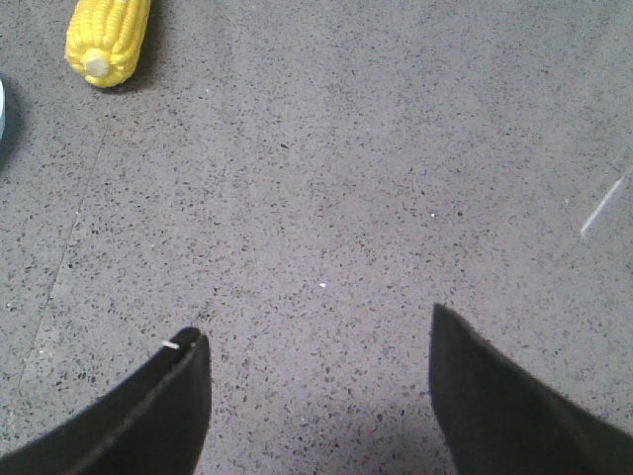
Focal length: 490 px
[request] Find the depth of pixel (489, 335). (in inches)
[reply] ~10.4in
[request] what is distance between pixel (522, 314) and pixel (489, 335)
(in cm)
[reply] ~2.5cm
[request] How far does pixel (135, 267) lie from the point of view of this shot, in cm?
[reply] ~27.9cm
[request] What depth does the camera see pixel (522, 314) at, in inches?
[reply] ~10.7in
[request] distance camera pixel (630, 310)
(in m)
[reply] ~0.277m
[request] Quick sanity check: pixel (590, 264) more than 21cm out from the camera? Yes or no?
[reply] yes
